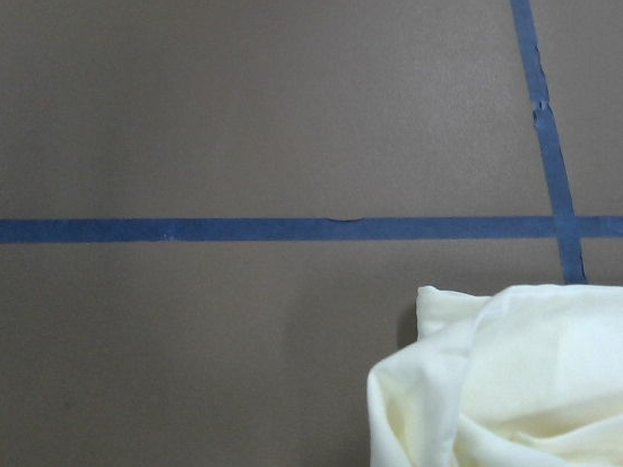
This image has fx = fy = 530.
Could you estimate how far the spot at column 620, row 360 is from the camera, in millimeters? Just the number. 188
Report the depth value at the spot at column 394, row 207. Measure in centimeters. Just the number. 21.9
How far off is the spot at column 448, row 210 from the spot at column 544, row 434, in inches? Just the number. 3.6
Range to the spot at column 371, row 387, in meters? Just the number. 0.177
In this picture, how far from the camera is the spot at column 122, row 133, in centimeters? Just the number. 22.7
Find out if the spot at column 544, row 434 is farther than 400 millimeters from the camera No.
